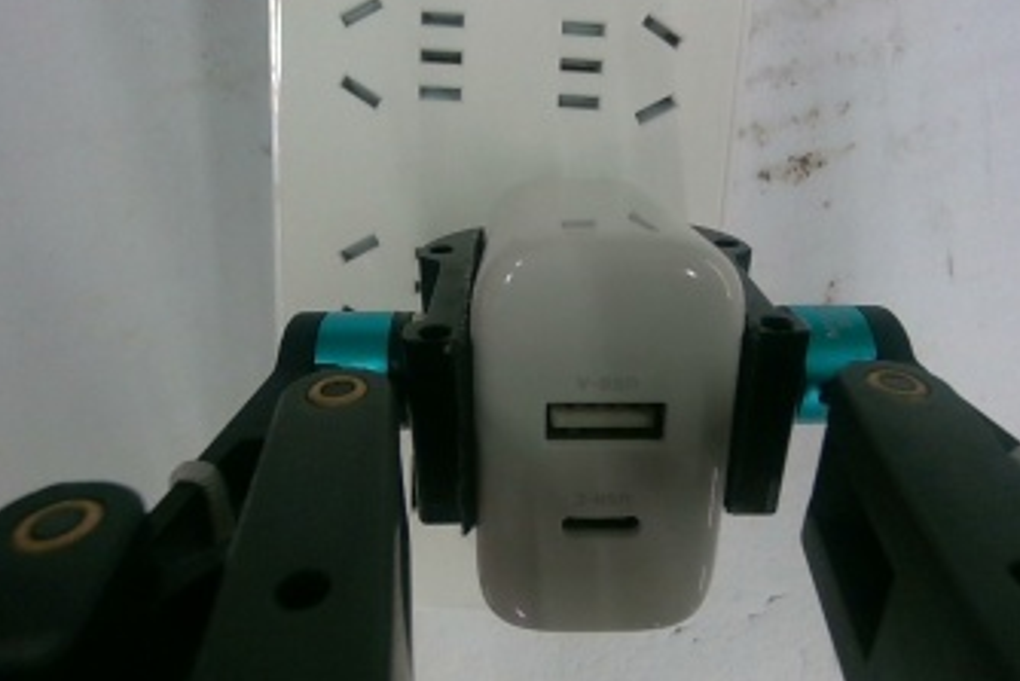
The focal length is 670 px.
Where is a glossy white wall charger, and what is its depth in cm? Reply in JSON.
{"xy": [609, 303], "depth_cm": 8.2}
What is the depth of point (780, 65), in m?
0.150
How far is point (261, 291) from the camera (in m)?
0.155
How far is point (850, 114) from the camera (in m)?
0.152
